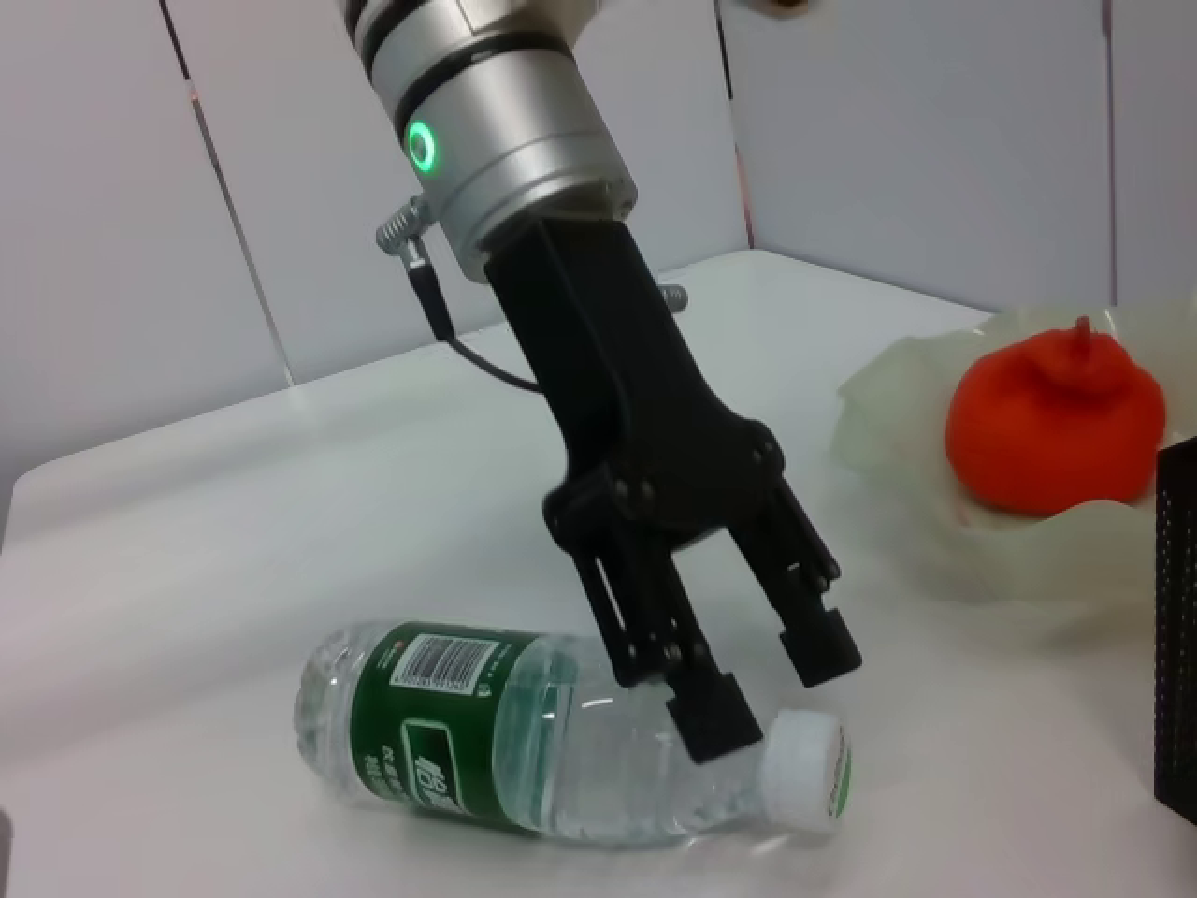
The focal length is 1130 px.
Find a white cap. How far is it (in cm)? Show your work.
Location: (810, 767)
Edges: (794, 827), (817, 712)
Size in the image = √((817 − 794)² + (827 − 712)²) = 117 px
Physical size ≈ 3.3 cm
Depth = focal length × physical size ÷ size in the image = 1130 × 3.3 ÷ 117 = 31.9 cm
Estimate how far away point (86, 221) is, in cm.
79.8
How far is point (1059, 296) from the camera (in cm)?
66.3
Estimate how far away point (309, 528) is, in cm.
62.7
